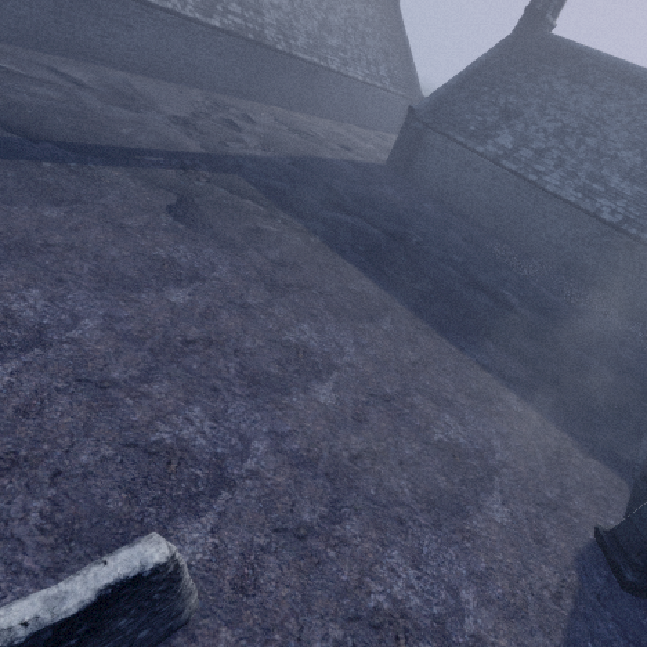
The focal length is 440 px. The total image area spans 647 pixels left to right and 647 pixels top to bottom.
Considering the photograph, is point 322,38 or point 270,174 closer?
point 270,174

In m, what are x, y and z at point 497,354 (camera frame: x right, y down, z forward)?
(4.49, 0.81, 11.34)

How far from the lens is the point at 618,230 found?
18.5 meters

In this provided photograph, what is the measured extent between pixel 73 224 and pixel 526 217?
19246mm

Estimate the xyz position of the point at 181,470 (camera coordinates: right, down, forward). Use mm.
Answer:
(-1767, 1843, 5571)

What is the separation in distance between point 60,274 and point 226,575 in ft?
18.8

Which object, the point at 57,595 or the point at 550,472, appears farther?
the point at 550,472

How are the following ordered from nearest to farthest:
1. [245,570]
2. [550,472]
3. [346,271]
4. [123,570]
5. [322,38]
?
[123,570]
[245,570]
[550,472]
[346,271]
[322,38]

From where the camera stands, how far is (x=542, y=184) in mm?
20119

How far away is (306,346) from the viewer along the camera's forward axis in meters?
8.60

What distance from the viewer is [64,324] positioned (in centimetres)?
680

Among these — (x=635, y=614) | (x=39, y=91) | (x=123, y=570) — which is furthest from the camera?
(x=39, y=91)

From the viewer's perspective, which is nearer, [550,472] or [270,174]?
[550,472]

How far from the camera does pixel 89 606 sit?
9.09 feet

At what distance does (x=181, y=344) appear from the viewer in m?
7.37

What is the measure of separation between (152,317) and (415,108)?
20.8 m

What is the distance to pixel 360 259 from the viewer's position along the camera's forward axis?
42.6 feet

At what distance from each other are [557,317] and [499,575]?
11.6m

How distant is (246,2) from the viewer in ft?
77.5

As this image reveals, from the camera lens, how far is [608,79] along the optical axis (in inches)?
872

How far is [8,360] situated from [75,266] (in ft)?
8.37

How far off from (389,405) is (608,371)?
356 inches

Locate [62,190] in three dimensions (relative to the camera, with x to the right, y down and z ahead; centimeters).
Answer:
(-576, -295, 991)
